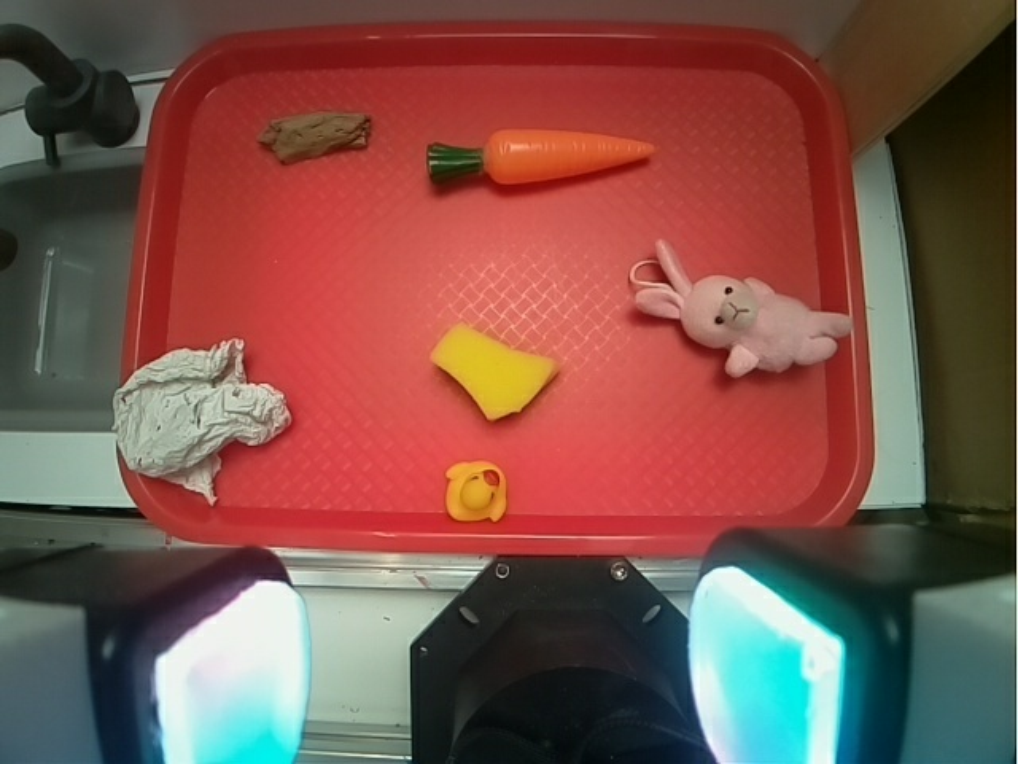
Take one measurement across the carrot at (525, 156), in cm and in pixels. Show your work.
Real size ≈ 14.6 cm
Edges: (428, 156), (646, 156)
Size in the image = 646 - 428 = 218 px
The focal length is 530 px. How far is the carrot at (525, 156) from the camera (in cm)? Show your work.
Distance = focal length · real size / size in the image = 530 · 14.6 / 218 = 35.5 cm
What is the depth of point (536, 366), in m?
0.33
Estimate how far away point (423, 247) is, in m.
0.35
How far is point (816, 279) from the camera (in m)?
0.34
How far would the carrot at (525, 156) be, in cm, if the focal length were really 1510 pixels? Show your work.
Distance = focal length · real size / size in the image = 1510 · 14.6 / 218 = 101.1 cm
